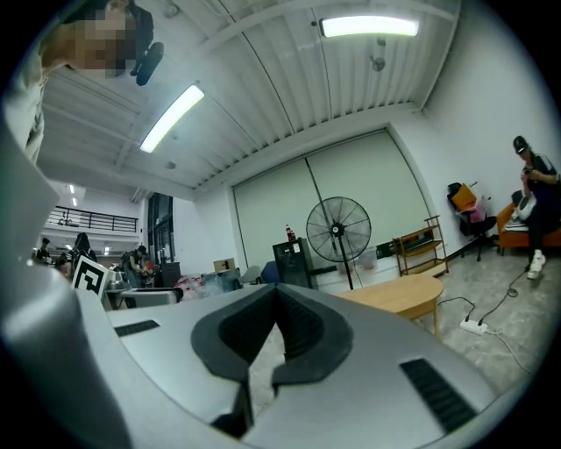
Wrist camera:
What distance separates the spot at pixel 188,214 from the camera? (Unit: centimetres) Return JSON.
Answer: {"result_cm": 324.5}
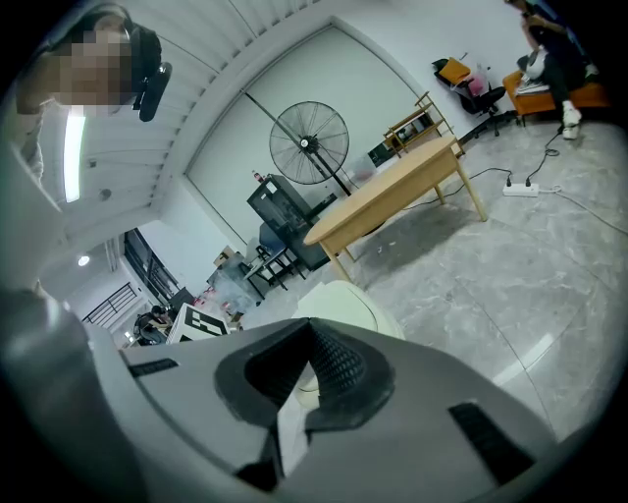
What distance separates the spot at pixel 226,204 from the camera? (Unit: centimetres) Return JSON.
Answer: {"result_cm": 222.2}
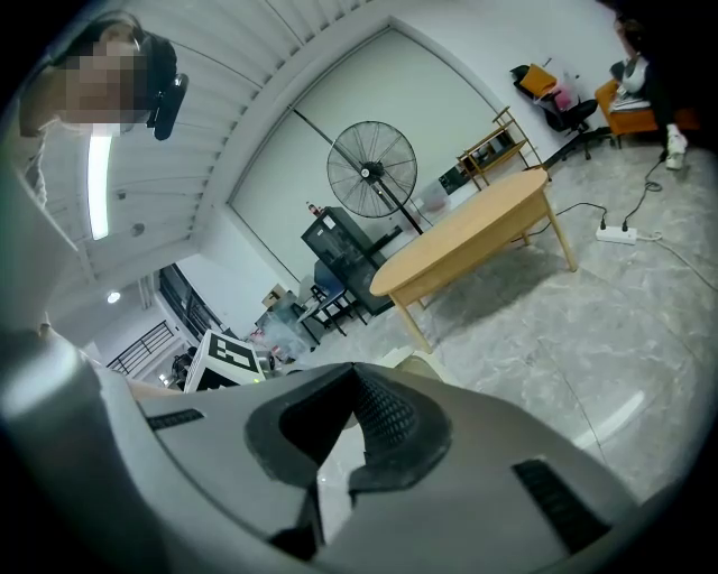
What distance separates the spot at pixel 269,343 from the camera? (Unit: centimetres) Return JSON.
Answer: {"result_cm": 234.7}
